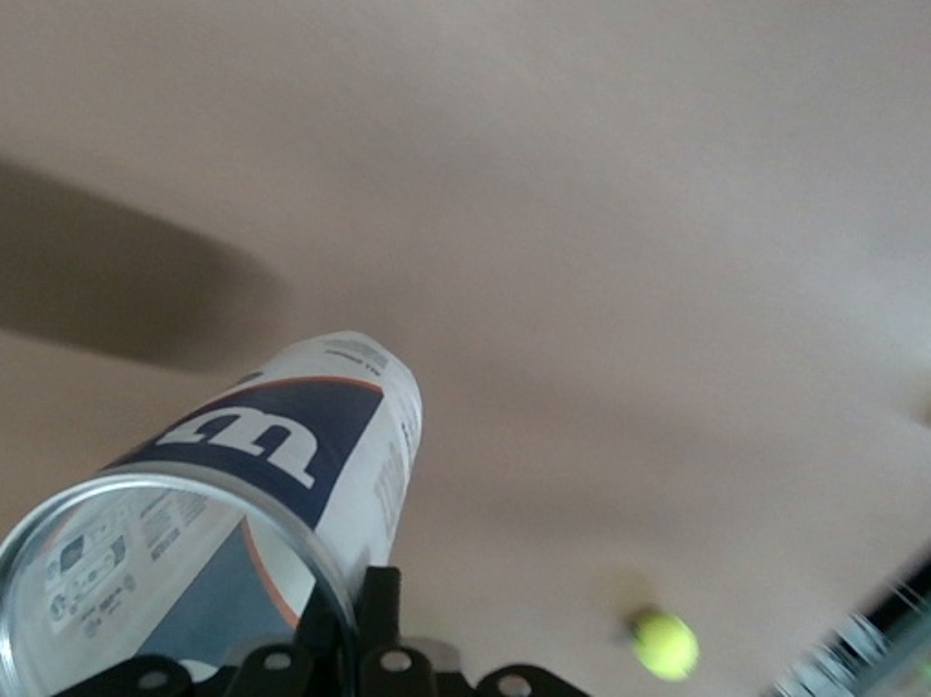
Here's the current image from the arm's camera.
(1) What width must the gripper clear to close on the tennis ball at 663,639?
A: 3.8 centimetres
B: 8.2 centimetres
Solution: B
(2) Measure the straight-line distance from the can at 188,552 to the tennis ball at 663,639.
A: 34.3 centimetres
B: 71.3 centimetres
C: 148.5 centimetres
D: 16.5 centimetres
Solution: B
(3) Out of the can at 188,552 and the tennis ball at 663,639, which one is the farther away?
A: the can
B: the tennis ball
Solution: B
